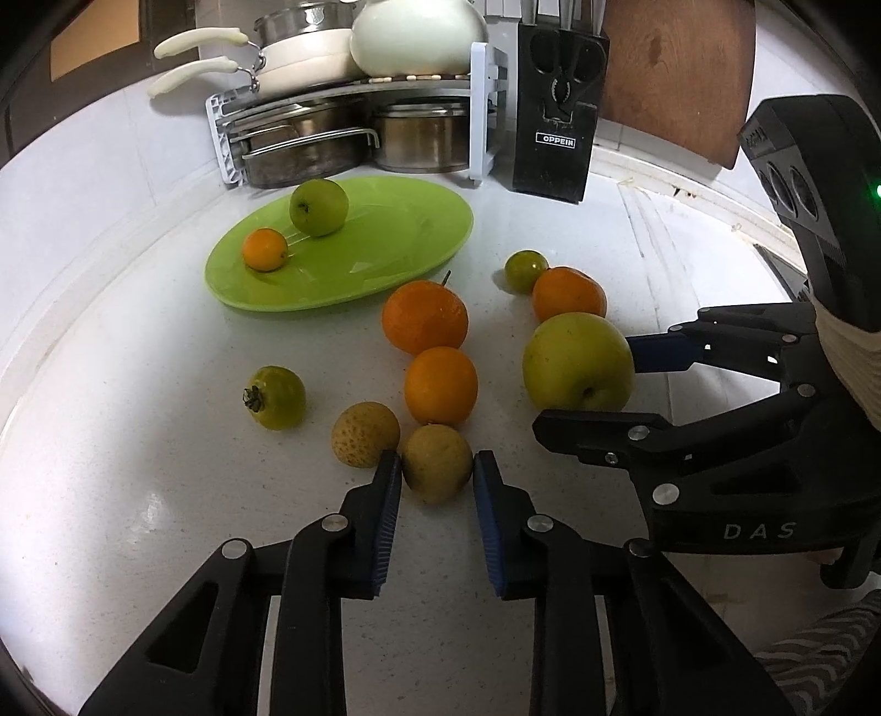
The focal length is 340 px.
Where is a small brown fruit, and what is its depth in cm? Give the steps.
Location: (436, 461)
Edges: (433, 424), (443, 503)
Span in the image = sqrt((443 - 433)^2 + (503 - 424)^2) = 80 px
Real span ≈ 2.9 cm
Depth = focal length * real span / span in the image = 340 * 2.9 / 80 = 12.3 cm
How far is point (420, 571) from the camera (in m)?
0.111
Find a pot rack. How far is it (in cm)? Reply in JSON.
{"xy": [353, 133], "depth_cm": 33.1}
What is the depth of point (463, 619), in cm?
9.9
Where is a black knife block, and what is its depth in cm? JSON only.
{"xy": [556, 110], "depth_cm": 25.3}
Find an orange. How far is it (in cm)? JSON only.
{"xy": [441, 386], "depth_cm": 13.4}
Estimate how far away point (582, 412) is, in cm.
11.6
